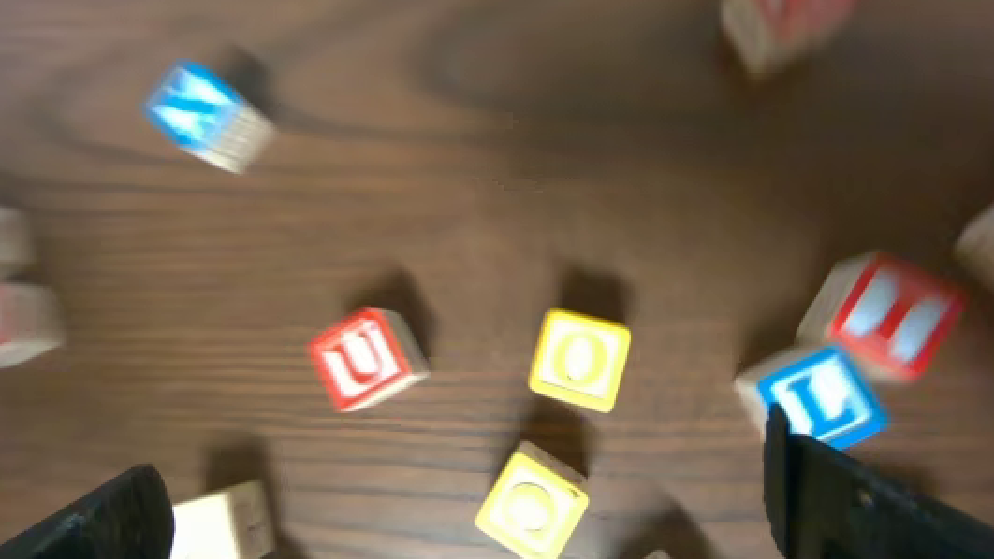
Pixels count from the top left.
**Question:** In the direction the gripper is pointing, how far off is the block at (371, 363)? A rough figure will do. Say it as you would aloud.
**Answer:** five inches

**Question:** Does the red-lettered cube at (886, 311) lie closer than 4 inches to the tips of the claw? Write 1 for yes and 0 for no.
**Answer:** 0

**Question:** Does the block at (371, 363) appear on the right-hand side relative to the gripper? Write 1 for yes and 0 for no.
**Answer:** 0

